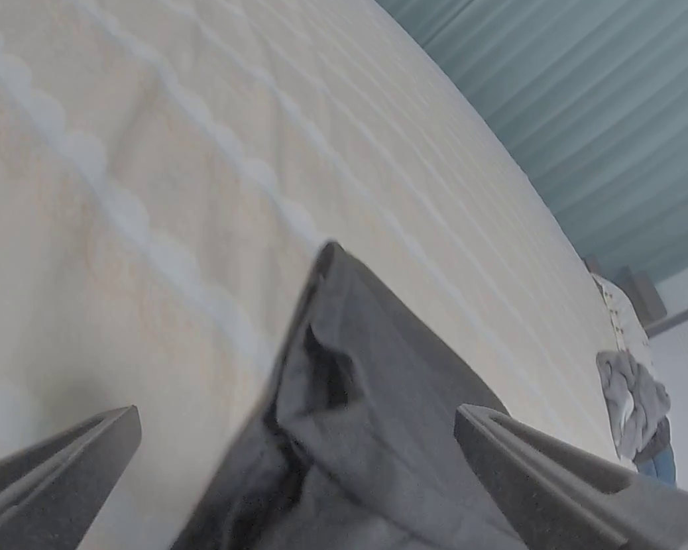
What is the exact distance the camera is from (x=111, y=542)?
65 millimetres

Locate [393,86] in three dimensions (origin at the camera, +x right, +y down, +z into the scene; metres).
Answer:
(0.077, -0.268, 0.453)

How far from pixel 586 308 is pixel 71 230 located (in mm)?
1043

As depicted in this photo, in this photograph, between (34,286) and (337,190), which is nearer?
(34,286)

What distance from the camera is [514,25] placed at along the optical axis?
1.130 m

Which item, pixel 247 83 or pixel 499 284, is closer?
pixel 247 83

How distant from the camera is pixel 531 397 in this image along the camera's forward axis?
0.306 m

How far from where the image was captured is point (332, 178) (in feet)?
0.736

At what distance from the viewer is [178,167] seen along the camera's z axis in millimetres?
139

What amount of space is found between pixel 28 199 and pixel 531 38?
1658 mm

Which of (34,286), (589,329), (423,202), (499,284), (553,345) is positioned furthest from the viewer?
(589,329)

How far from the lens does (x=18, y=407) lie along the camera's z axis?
0.063 m

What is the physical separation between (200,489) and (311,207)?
15.2 cm

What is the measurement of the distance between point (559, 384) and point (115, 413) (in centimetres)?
46.3

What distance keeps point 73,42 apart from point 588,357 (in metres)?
0.814

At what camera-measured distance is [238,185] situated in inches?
6.40

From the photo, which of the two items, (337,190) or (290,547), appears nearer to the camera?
(290,547)

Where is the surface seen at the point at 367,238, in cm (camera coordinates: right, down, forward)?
(1.5, -2.3, 22.3)

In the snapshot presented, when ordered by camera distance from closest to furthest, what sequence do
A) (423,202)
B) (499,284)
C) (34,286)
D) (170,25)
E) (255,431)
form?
1. (34,286)
2. (255,431)
3. (170,25)
4. (423,202)
5. (499,284)

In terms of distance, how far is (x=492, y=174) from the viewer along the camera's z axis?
64.5 cm

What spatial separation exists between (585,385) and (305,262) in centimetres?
55.1

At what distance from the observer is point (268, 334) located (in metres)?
0.139

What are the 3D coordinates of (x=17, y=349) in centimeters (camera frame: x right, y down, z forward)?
(-8.8, 2.3, 6.8)
